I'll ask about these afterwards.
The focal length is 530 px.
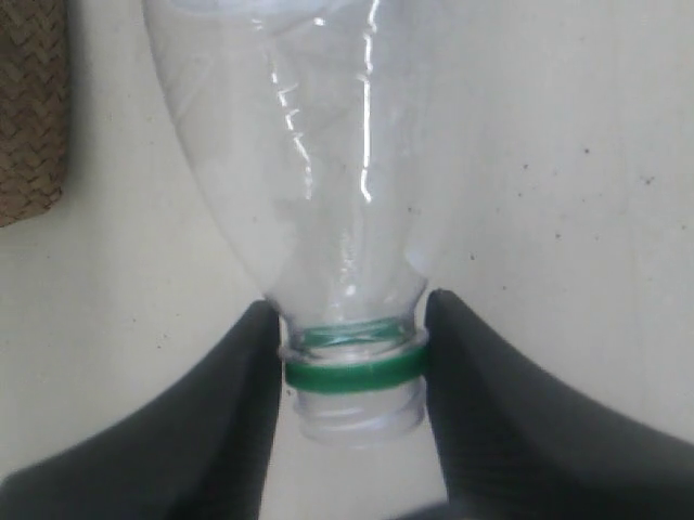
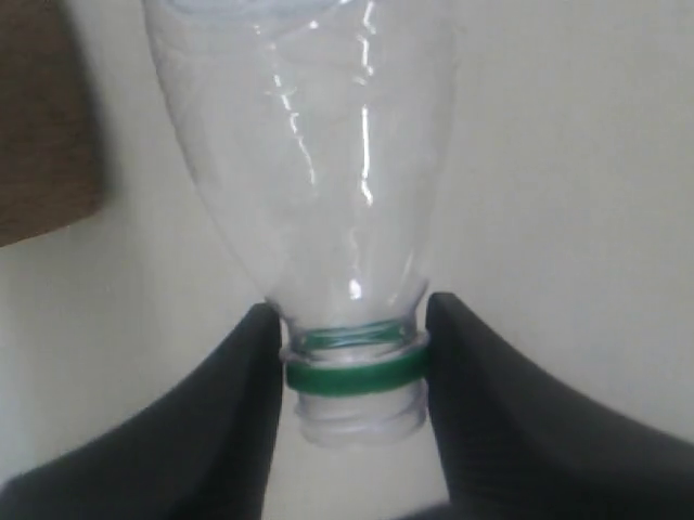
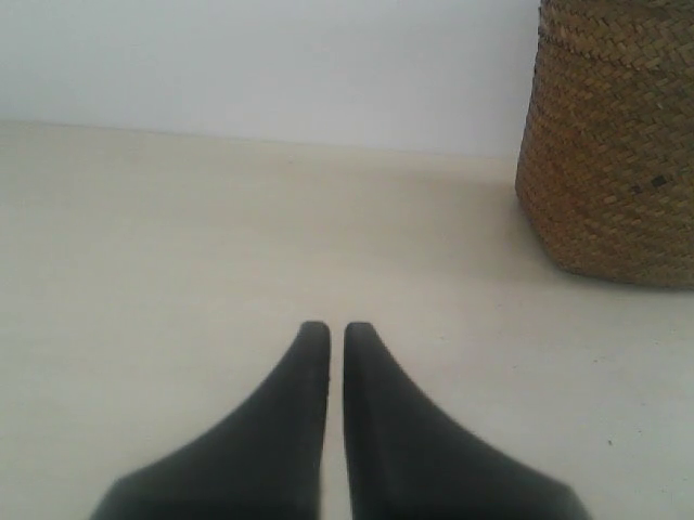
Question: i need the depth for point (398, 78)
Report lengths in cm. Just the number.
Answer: 63.1

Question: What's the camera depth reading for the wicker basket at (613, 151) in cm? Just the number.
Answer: 40.2

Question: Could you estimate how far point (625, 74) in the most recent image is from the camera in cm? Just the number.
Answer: 37.3

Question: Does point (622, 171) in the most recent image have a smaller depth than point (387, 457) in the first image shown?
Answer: No.

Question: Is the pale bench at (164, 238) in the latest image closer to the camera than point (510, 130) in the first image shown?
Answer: No.

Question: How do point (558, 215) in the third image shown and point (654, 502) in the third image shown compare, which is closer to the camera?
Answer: point (654, 502) in the third image shown

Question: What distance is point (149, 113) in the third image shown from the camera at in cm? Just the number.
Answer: 67.8

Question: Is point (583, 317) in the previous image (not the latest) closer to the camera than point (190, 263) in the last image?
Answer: Yes.

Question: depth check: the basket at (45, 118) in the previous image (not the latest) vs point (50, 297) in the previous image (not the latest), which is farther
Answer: point (50, 297) in the previous image (not the latest)

